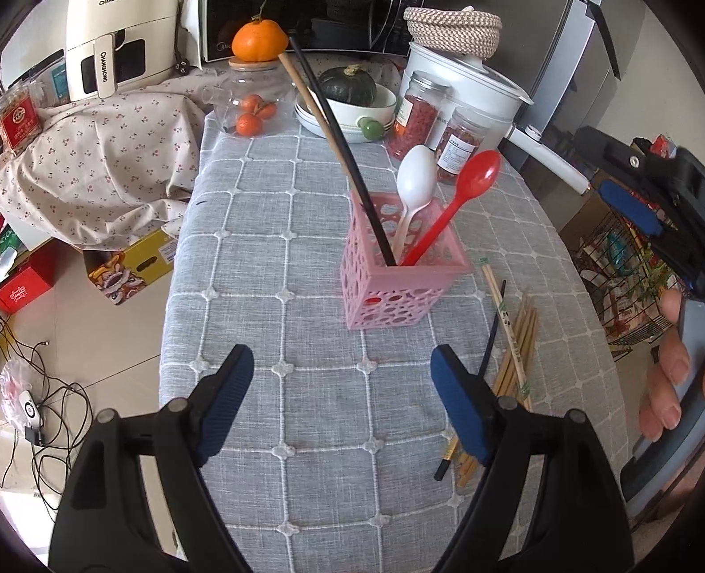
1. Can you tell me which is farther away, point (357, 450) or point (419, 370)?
point (419, 370)
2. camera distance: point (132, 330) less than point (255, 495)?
no
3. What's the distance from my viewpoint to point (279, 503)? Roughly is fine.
approximately 6 inches
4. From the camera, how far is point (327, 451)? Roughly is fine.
approximately 7 inches
